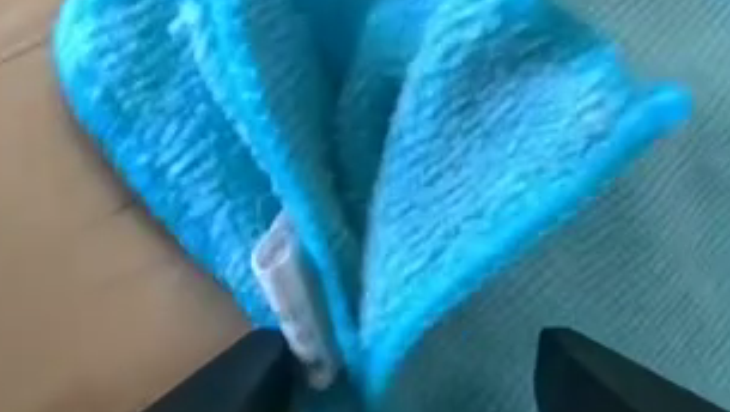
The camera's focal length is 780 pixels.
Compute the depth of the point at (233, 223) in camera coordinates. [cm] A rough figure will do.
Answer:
Roughly 10 cm.
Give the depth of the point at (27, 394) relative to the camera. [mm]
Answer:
Roughly 93 mm.
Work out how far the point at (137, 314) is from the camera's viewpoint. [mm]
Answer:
Roughly 101 mm.
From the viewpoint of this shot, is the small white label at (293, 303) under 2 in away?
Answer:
No.
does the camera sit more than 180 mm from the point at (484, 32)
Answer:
No.
